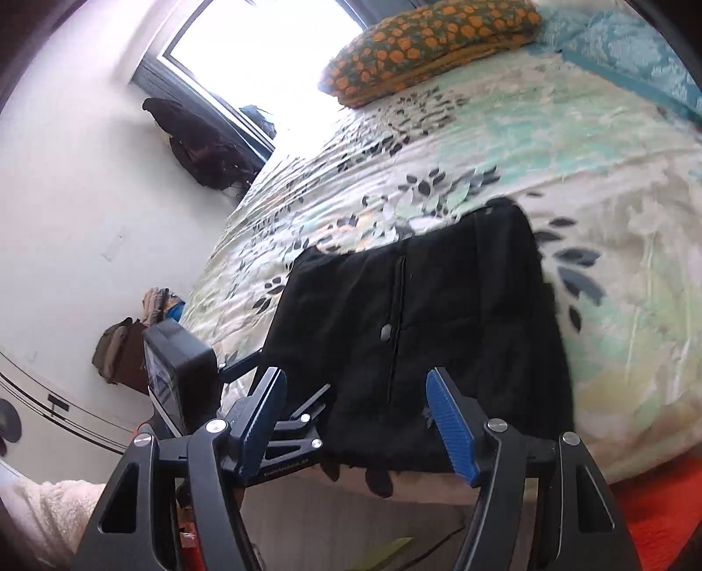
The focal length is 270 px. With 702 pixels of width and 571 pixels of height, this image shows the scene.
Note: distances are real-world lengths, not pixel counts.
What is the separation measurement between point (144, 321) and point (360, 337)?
194.3cm

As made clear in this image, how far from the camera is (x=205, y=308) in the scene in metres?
0.687

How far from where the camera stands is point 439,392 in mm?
98

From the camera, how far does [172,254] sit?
188.4 centimetres

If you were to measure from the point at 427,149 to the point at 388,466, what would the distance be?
509 millimetres

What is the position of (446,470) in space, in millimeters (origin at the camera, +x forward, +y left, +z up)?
(138, -57, -104)

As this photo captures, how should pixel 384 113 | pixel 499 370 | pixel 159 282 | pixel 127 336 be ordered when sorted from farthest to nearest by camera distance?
pixel 159 282 → pixel 127 336 → pixel 384 113 → pixel 499 370

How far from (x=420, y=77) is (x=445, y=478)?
1156 millimetres

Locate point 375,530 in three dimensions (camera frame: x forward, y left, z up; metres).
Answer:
(0.455, -0.046, -0.520)

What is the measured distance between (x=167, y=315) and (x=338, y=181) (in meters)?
1.592

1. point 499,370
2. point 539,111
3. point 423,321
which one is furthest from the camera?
point 539,111

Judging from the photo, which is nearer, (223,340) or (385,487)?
(385,487)

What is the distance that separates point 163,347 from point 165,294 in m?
1.896

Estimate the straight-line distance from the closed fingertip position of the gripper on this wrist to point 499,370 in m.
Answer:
0.086

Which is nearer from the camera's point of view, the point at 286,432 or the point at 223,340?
the point at 286,432

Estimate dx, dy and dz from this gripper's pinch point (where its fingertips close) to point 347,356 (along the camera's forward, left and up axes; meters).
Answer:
(0.095, 0.007, -0.009)

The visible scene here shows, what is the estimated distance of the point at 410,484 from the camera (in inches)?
7.31

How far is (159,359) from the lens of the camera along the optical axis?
129 millimetres

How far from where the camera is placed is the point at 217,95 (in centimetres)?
202.6

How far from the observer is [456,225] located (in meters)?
0.194

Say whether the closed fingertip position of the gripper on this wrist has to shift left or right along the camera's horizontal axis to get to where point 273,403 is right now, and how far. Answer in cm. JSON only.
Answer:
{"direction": "left", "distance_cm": 3.3}

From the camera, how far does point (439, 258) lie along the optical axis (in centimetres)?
19.5

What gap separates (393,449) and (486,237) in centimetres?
15.9

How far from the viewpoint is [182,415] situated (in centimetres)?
11.7

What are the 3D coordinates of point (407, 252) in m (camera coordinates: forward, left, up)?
(0.219, -0.044, 0.042)

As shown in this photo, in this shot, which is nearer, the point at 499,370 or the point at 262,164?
the point at 499,370

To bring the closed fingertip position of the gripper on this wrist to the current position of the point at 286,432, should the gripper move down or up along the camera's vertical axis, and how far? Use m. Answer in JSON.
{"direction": "down", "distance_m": 0.061}
